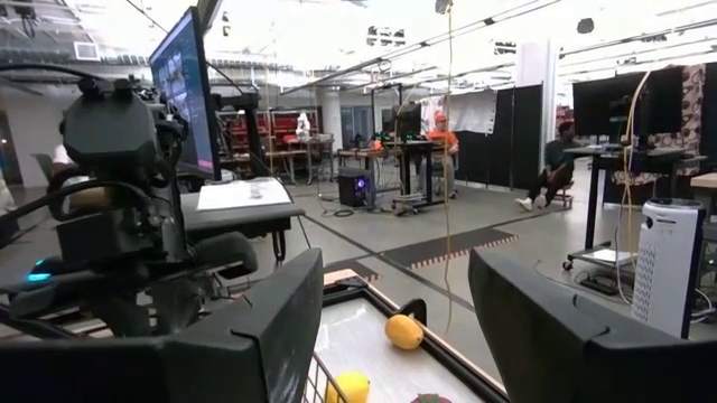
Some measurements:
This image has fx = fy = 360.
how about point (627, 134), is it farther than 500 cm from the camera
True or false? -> false
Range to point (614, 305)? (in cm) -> 241.1 cm
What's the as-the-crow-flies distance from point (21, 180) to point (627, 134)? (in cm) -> 659.5 cm
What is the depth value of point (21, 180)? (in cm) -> 471.9 cm
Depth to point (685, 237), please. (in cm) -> 133.7 cm
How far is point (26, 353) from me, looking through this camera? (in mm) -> 35 mm
